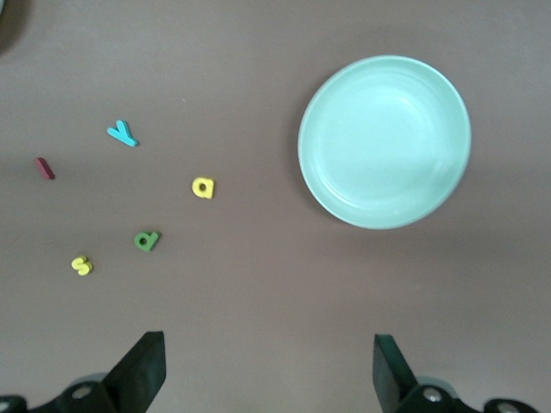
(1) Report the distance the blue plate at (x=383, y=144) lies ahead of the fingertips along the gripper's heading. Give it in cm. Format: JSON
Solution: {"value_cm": 28.1}
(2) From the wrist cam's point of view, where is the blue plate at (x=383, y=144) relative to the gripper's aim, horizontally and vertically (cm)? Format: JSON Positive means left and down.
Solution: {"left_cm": -12.0, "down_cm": -11.1}
